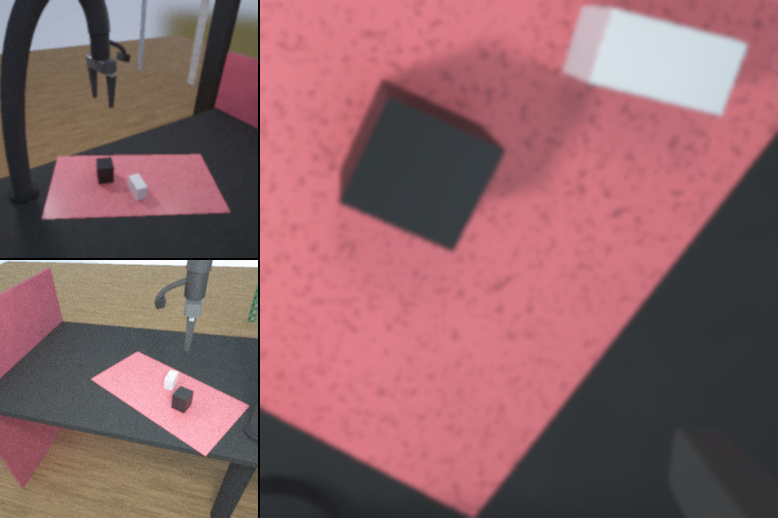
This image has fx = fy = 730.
Compute the depth of the block located at (417,166) in camera coordinates. Tell me briefly. Approximately 334 millimetres.
does the point at (620,345) exceed 210 millimetres in distance from the camera
Yes or no? yes
Tell me the distance from the viewpoint to the point at (602,351). Tell me briefly. Looks like 470 millimetres.
Which is the more faraway one, the point at (435,340) or the point at (720,89)? Tell me briefly. The point at (435,340), by depth.
From this vantage point, how far off is the point at (406,169)? Tell me briefly. Estimated at 333 millimetres.
